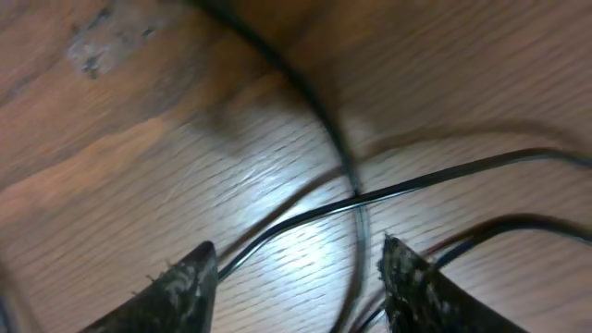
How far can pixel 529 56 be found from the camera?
108mm

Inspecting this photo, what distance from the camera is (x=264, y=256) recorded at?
0.146m

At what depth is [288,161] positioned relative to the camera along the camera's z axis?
0.127 m

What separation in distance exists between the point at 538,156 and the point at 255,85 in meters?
0.119

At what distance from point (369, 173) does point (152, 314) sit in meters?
0.094

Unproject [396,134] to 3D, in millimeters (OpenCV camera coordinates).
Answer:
(42, -12, 121)

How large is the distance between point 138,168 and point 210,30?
67mm

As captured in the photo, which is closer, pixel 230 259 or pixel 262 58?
pixel 262 58

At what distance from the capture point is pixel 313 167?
0.418 ft

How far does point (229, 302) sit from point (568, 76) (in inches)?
6.99

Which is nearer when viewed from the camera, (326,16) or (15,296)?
(326,16)

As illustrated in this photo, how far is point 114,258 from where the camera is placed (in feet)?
0.492

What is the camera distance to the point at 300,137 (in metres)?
0.123

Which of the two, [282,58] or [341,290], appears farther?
[341,290]

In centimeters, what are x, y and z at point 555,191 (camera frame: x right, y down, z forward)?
(11.2, 1.1, 12.7)

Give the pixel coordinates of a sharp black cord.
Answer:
[417, 181]

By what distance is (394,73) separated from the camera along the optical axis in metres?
0.112

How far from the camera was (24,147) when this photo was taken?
0.423 feet
